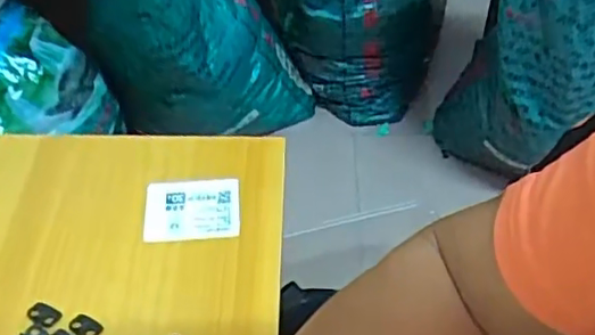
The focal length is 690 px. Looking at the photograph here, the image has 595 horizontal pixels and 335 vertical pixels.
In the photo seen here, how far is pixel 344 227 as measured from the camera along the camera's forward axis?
3.053 feet

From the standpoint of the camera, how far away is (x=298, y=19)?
115.8 centimetres

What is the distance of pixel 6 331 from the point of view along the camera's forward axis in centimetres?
38.7

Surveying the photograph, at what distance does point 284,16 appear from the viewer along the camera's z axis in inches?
45.63

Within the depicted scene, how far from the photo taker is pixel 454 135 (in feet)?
3.725

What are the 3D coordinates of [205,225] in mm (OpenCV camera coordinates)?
(-58, 37, 441)

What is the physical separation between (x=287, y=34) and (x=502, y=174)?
0.438m

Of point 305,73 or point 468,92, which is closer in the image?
point 468,92

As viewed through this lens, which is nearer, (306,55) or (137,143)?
(137,143)

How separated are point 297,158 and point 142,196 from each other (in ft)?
2.133

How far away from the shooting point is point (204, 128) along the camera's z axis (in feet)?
3.649

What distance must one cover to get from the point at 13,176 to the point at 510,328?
323mm

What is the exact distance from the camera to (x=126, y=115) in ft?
3.587

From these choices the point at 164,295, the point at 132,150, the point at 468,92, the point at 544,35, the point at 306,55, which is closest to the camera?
the point at 164,295

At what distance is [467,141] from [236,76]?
15.45 inches

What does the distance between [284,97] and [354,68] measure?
0.425 ft

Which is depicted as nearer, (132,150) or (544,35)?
(132,150)

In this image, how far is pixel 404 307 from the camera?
31.4cm

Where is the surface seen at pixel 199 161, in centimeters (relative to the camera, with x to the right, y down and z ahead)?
(-6.7, -0.4, 48.1)

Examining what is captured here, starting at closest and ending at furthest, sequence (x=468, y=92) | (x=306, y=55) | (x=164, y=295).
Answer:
(x=164, y=295)
(x=468, y=92)
(x=306, y=55)

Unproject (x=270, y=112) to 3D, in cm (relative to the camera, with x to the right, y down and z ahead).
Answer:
(-4.5, -9.1, 116.1)

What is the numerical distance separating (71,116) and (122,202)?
570mm

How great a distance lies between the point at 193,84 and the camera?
100.8 centimetres
